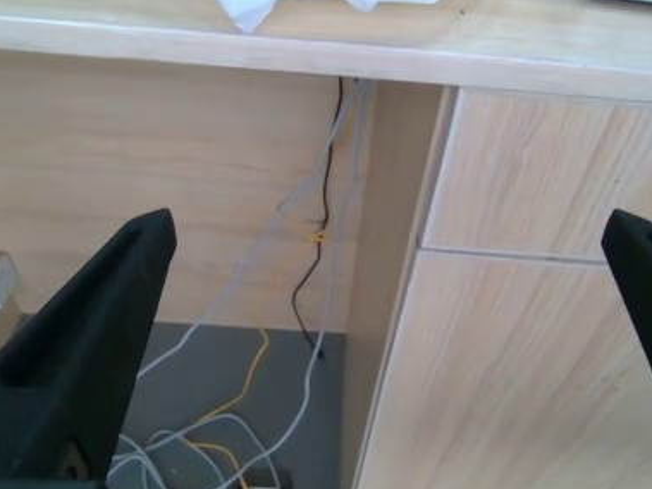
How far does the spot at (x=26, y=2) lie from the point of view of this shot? Close to 0.337 metres.
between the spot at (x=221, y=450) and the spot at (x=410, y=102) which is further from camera The spot at (x=221, y=450) is further away.
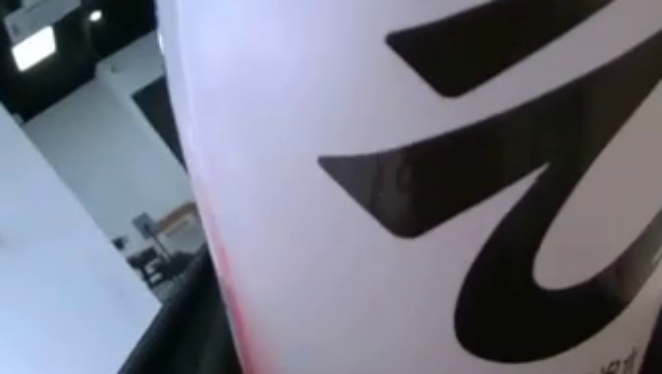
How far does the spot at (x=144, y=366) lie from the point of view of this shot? Close to 0.089 metres.
